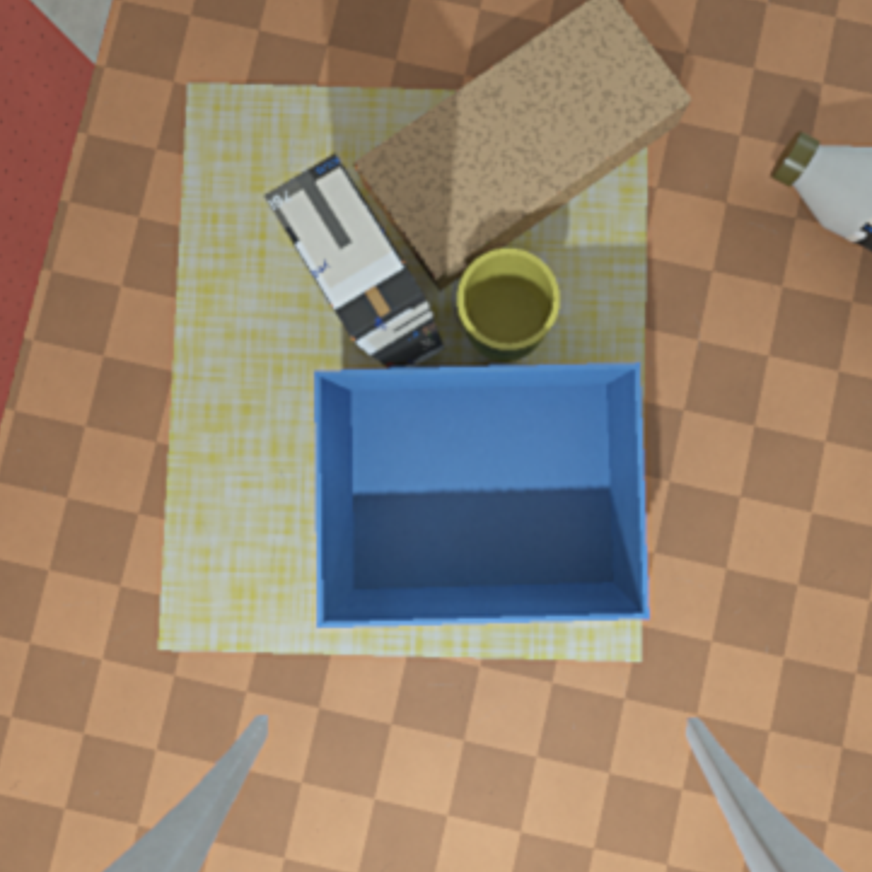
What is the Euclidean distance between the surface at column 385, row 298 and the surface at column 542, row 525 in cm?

approx. 19.7 centimeters

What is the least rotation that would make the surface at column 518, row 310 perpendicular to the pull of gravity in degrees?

approx. 0°

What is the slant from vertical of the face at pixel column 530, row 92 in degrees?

approx. 90°

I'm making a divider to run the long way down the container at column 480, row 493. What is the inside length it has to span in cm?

approx. 16.3 centimeters

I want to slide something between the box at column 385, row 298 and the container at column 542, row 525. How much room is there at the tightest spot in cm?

approx. 0.5 centimeters

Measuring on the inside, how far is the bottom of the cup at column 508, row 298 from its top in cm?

approx. 5.8 centimeters

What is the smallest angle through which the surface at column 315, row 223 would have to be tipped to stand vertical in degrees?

approx. 90°

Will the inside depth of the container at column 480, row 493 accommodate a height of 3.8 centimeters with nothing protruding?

yes

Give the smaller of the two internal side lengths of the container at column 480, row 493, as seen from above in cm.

approx. 12.6 centimeters

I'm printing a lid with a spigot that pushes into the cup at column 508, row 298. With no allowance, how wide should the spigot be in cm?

approx. 5.0 centimeters

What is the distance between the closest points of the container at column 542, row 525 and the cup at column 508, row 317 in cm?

approx. 1.2 centimeters

